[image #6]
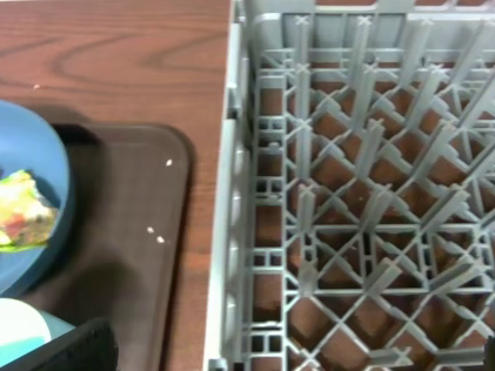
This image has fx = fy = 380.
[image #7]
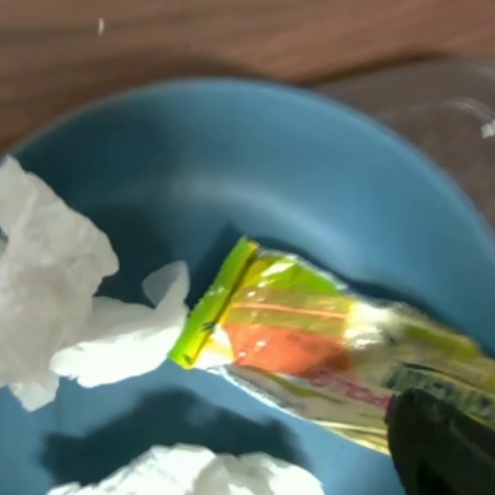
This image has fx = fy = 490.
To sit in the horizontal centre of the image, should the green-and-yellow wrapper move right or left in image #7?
left
